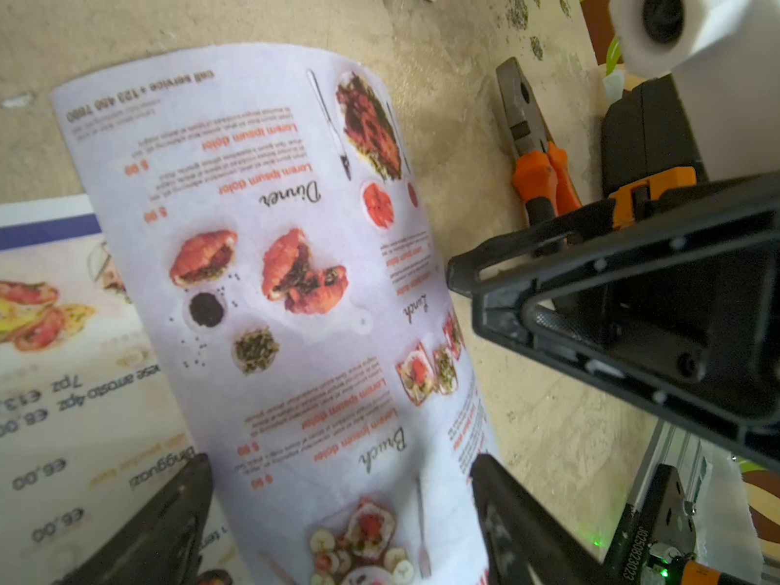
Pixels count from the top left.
[INFO] claw tip to the pinkish SPECIAL MENU distance: 4in
